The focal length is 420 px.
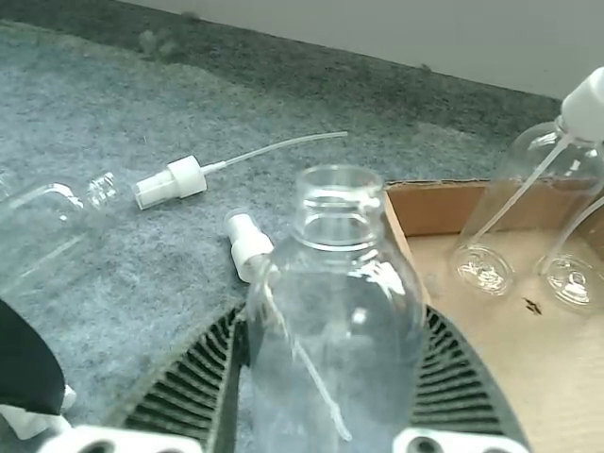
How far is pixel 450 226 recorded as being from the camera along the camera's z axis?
264 mm

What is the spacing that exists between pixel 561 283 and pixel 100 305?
0.255m

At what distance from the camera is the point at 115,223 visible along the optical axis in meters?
0.250

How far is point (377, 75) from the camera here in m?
0.401

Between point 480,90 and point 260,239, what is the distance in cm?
28.8

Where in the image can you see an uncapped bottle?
[333,237]

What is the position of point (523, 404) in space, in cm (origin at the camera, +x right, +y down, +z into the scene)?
(9.8, 8.3, 20.0)

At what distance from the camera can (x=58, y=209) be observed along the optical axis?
0.829 feet

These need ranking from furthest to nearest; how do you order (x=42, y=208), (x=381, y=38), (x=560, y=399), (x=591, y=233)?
1. (x=381, y=38)
2. (x=591, y=233)
3. (x=42, y=208)
4. (x=560, y=399)

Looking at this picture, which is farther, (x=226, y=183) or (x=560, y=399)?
(x=226, y=183)

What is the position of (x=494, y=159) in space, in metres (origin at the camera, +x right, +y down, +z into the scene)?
(0.140, -0.052, 0.331)

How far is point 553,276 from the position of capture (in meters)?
0.254

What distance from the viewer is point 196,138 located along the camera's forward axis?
12.28 inches

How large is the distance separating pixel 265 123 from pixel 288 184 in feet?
0.238

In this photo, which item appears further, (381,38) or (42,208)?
(381,38)

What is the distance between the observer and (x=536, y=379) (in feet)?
0.685

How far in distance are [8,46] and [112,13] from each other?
0.347ft

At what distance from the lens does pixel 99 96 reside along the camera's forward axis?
13.18 inches
